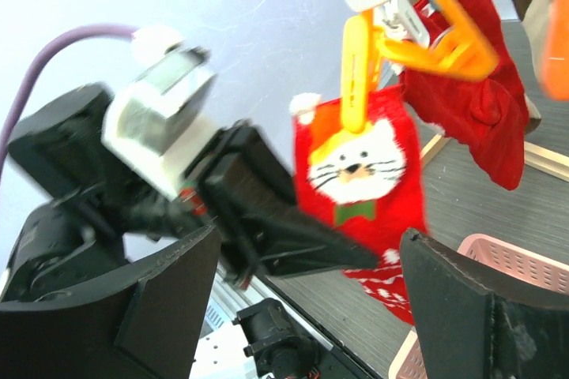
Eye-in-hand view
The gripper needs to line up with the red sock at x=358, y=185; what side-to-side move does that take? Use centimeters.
Approximately 3 centimeters right.
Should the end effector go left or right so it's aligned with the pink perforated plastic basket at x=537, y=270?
Pretty sure it's right.
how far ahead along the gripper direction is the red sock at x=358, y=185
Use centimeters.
It's 6 centimeters.
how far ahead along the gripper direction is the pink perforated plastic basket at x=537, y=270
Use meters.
Something like 0.10 meters.
